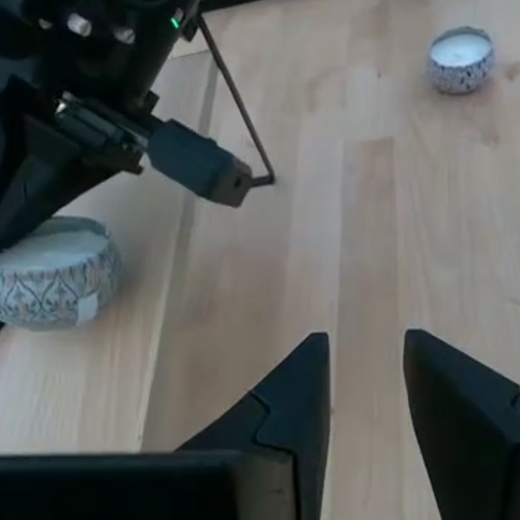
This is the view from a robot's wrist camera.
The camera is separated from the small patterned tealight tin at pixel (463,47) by 44.6 cm.
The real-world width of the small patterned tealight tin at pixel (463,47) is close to 6.0 cm.
